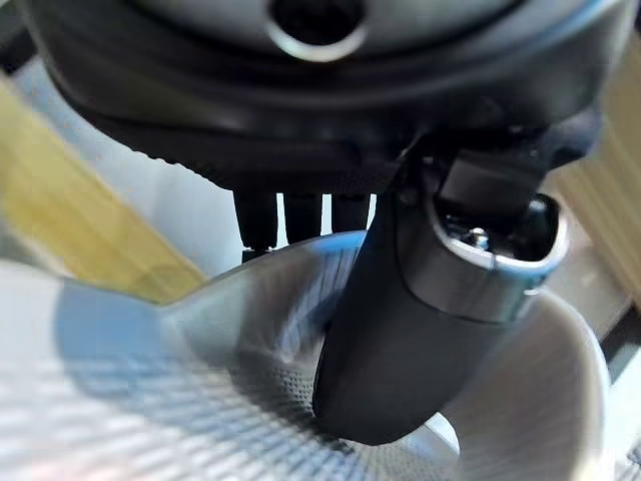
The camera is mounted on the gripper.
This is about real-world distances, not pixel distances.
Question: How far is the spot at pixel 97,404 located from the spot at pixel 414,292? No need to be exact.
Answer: 6 centimeters.

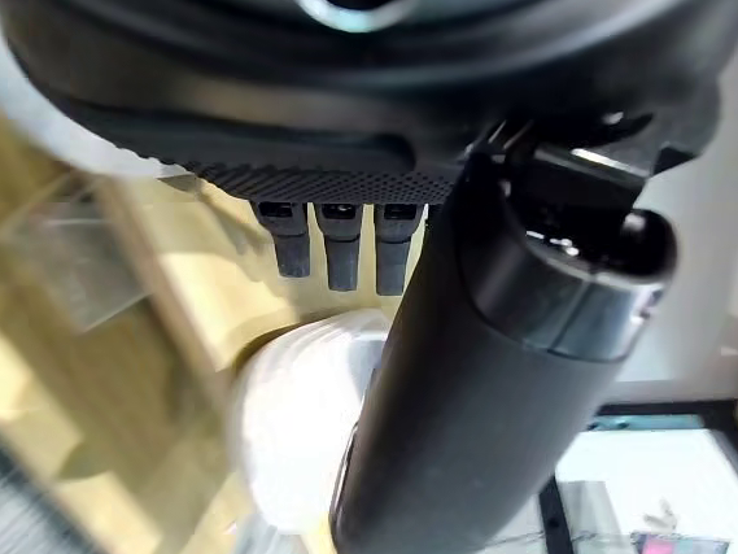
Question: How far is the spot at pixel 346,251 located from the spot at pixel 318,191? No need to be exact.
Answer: 8 centimeters.

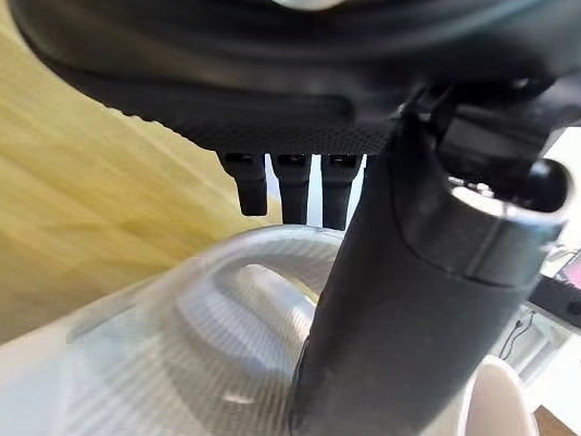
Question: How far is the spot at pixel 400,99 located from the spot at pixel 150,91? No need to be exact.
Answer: 4 centimeters.

